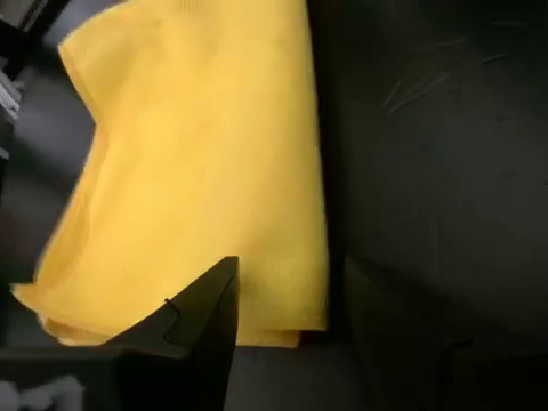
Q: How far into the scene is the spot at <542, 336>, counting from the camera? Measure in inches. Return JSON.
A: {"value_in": 3.3}
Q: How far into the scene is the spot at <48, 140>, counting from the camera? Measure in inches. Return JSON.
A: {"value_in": 12.7}
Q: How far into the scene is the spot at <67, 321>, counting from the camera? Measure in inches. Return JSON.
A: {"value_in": 7.0}
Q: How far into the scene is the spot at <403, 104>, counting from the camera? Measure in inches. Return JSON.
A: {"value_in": 4.8}
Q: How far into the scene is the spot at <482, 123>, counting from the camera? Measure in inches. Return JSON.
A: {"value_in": 4.1}
